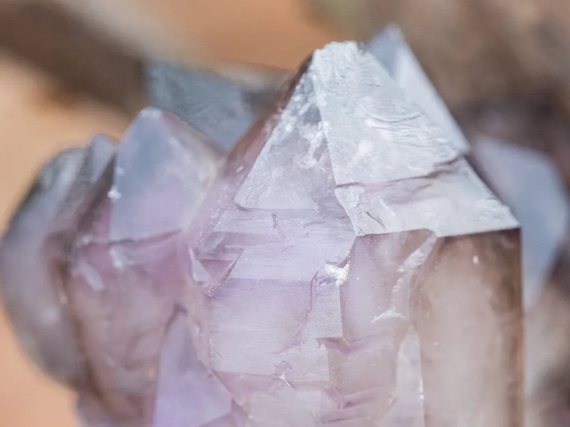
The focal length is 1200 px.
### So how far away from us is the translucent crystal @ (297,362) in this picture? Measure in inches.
3.6 inches

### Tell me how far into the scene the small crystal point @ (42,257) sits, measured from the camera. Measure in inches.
4.2 inches

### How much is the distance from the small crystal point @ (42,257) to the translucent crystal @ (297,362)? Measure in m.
0.030 metres

